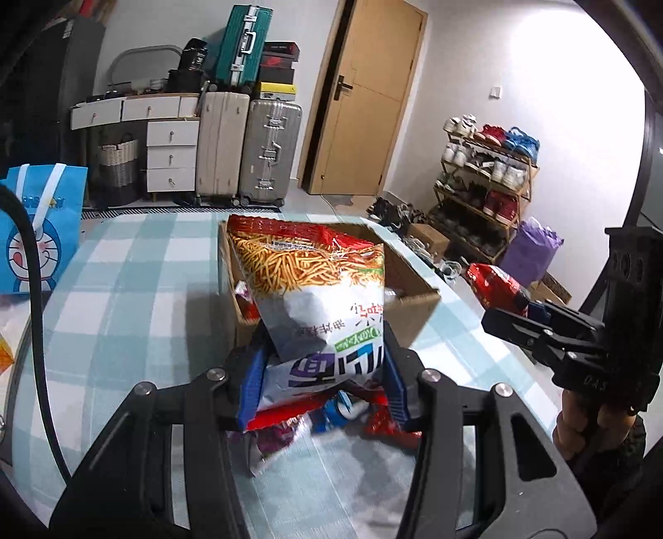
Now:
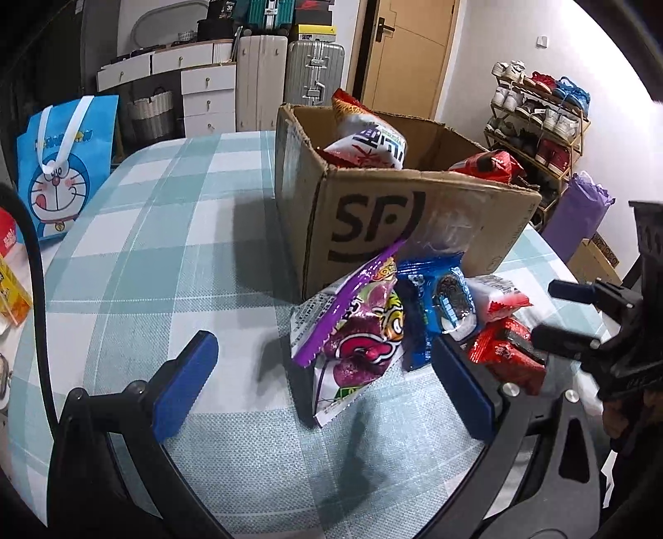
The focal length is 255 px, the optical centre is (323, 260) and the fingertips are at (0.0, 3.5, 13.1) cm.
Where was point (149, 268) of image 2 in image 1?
[122, 353]
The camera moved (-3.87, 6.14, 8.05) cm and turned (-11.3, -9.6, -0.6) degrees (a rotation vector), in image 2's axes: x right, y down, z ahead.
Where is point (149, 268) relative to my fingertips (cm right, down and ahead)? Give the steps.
Match in image 1: (122, 353)
Lens distortion: too large to triangulate
Depth ≈ 23.4 cm
Right of the camera ≈ -19.2 cm
Down from the camera ≈ 0.9 cm
From the fingertips = (right, down, depth) - fingertips = (-19.2, 0.9, 23.4) - (0.0, 3.5, 13.1) = (-19.2, -2.6, 10.3) cm
Would the fingertips close on that exact spot? no
